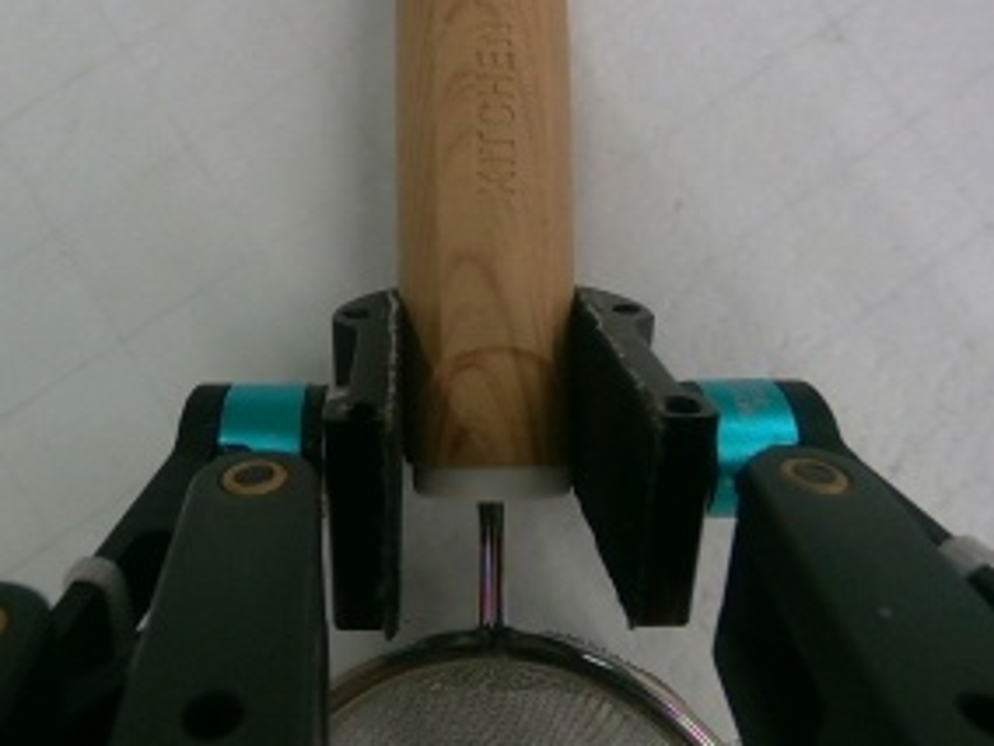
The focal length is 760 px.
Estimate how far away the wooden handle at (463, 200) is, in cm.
9.5
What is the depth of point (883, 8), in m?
0.125
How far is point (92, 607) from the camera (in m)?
0.062
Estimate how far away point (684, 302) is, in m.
0.120
